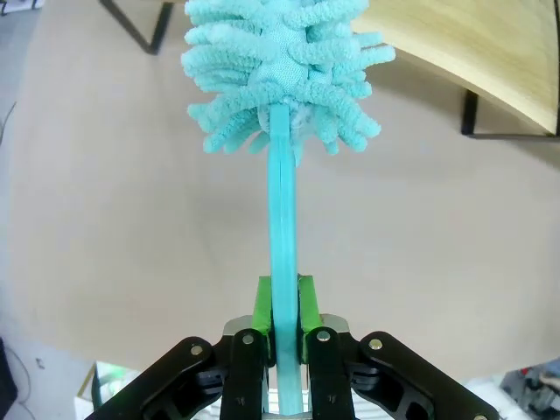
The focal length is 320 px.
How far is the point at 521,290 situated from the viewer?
19.71 inches

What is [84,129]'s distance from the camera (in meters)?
0.292

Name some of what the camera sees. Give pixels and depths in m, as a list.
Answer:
- teal handle (282, 237): 0.121 m

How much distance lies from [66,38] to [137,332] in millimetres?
357

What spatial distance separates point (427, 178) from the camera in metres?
0.395

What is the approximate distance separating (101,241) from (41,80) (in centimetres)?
20.2

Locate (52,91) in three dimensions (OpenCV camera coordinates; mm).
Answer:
(-246, -140, 274)

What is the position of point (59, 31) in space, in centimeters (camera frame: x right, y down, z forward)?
(-24.5, -21.2, 26.0)

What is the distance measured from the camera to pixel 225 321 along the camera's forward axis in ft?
1.201

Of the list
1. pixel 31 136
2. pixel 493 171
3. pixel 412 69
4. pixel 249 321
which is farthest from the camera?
pixel 493 171

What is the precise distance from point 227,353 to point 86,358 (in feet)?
1.170

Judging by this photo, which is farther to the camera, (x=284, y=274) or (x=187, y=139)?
(x=187, y=139)

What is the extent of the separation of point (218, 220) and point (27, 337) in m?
0.311

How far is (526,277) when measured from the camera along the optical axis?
49.7cm

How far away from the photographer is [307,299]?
0.417ft

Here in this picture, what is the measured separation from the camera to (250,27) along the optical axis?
4.49 inches

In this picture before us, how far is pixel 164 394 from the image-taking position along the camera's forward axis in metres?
0.080

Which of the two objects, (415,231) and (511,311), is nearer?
(415,231)
